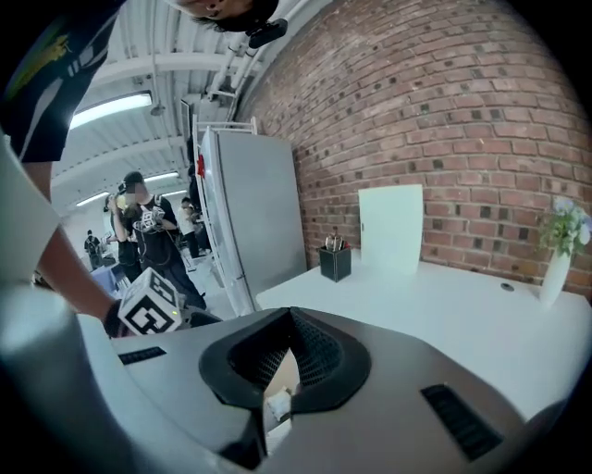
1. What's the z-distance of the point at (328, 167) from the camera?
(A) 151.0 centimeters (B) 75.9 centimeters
B
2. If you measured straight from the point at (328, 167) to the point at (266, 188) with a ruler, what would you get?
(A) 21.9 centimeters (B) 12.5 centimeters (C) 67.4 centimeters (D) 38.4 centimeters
D
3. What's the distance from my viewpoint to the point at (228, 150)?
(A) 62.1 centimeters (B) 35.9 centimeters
A
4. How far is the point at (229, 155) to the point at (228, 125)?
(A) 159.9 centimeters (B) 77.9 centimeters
B
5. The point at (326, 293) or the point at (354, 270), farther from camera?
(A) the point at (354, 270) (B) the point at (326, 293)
A
